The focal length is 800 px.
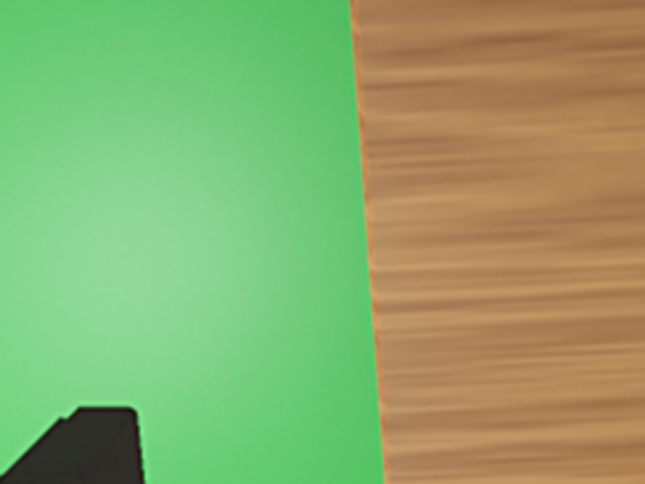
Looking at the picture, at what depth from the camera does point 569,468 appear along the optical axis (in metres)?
0.196

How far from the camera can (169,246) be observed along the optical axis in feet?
2.877

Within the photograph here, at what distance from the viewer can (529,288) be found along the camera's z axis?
18.6cm

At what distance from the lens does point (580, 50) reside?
172 millimetres

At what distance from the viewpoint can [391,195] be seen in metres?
0.184

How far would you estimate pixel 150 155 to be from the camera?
0.855 m

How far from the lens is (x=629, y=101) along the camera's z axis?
0.173 meters
